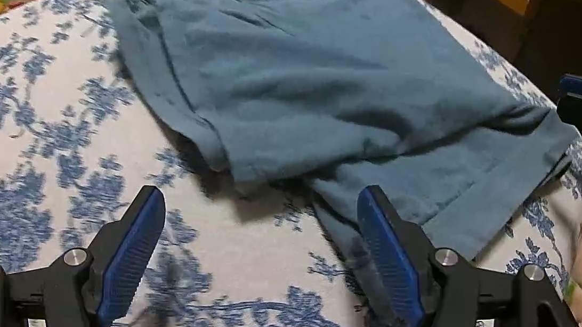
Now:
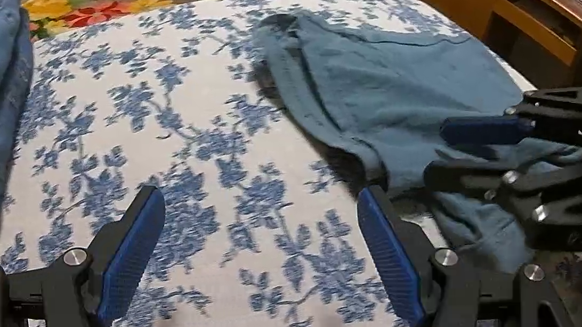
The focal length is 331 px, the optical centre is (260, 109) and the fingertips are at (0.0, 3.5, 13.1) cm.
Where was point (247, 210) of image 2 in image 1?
[80, 213]
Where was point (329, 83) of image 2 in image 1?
[187, 52]
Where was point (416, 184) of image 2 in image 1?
[275, 175]
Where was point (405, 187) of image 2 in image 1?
[260, 179]
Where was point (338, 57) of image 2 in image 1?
[200, 20]
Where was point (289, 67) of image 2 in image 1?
[143, 39]
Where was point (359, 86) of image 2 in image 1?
[221, 51]
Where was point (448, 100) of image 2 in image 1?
[347, 57]
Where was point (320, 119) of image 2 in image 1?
[171, 97]
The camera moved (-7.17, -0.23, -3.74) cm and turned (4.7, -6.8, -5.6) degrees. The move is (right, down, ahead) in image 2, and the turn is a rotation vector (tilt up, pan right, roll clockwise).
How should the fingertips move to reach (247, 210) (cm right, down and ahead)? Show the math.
In image 1: (80, 213)
Lens distortion: too large to triangulate
Depth ≈ 18.7 cm
Right of the camera ≈ -0.8 cm
Down from the camera ≈ 5.9 cm
Offset = (right, down, depth) − fingertips = (-0.8, 5.9, 18.7) − (0.0, 3.5, 13.1) = (-0.8, 2.4, 5.6) cm
Would closing now pinch that exact spot? no
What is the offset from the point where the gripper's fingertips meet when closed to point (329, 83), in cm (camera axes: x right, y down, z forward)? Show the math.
In image 1: (187, 52)
Lens distortion: small
Corrected for the turn = (187, 52) rotated by (-4.7, 6.8, 5.6) degrees = (232, 76)
Parallax in x = 232 − 329 = -97 px
Pixels from centre = 232 − 260 = -28 px
Depth = (focal length × move right − pixels from centre × move ahead) ÷ parallax = (331 × (-7.17) − (-28) × (-3.74)) ÷ (-97) = (-2373.27 − 104.72) ÷ (-97) = -2477.99 ÷ (-97) = 25.5 cm
Right of the camera = (x − centre x) × depth ÷ focal length = (329 − 260) × 25.5 ÷ 331 = 5.3 cm
Down from the camera = (y − centre y) × depth ÷ focal length = (83 − 109) × 25.5 ÷ 331 = -2.0 cm
Offset = (right, down, depth) − fingertips = (5.3, -2.0, 25.5) − (0.0, 3.5, 13.1) = (5.3, -5.5, 12.4) cm
Would closing now pinch that exact spot? no
